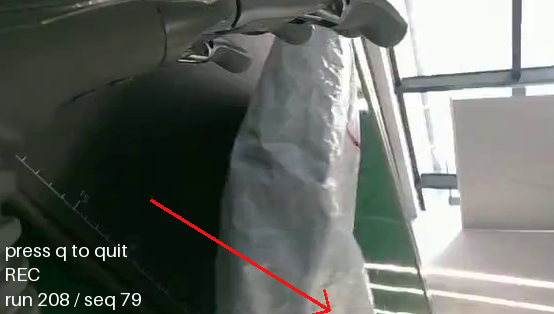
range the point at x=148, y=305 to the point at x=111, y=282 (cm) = 3
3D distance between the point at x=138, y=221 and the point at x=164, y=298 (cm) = 5
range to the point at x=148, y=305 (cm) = 25
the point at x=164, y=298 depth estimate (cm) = 26
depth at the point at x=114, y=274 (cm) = 23
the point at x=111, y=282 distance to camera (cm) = 23
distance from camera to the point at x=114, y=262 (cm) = 23
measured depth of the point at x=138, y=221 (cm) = 25
